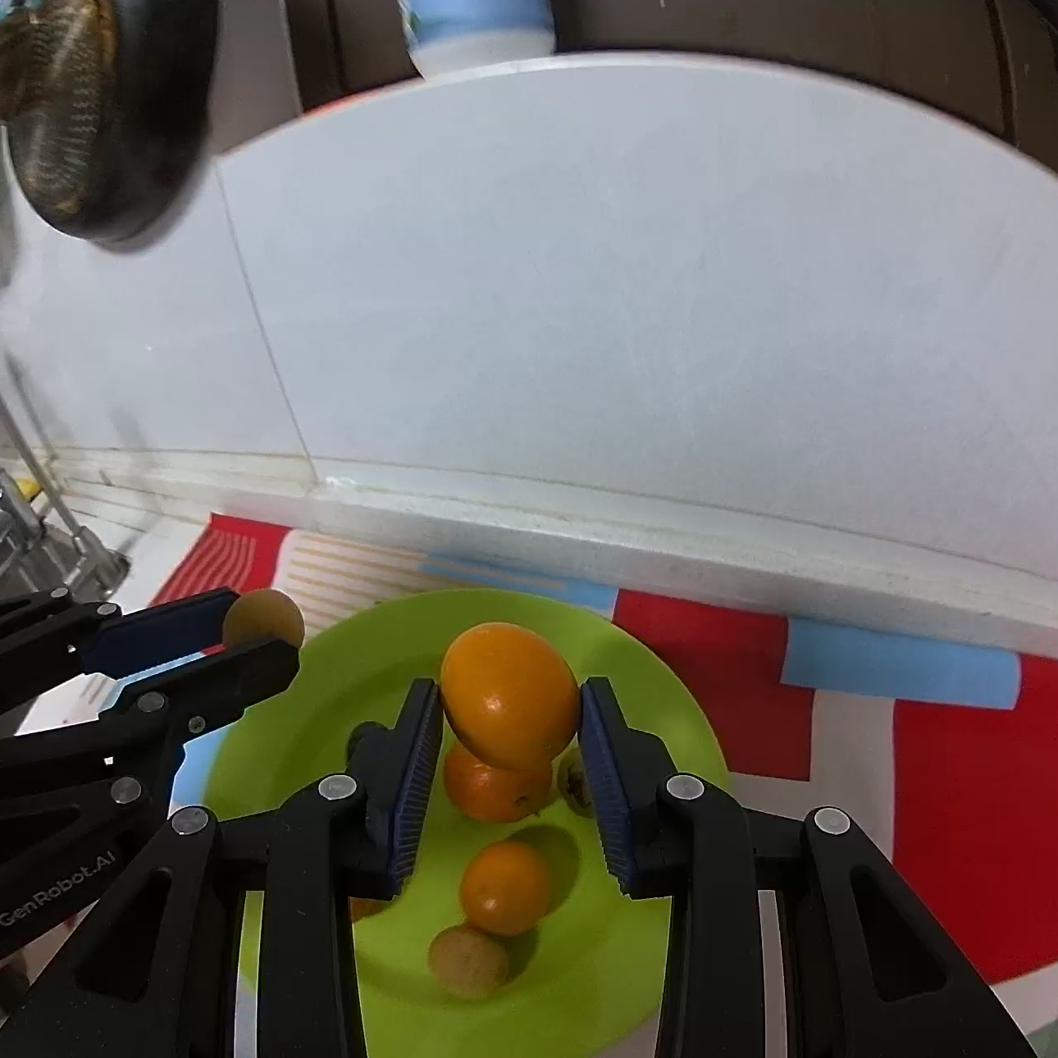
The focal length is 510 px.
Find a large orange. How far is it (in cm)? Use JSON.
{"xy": [508, 689], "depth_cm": 10.4}
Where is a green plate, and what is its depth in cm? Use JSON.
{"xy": [586, 985], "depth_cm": 12.3}
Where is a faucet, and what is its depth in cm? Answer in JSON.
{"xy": [84, 544], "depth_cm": 30.5}
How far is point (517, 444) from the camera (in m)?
0.23
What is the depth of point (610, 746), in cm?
8.4
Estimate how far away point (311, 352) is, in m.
0.22
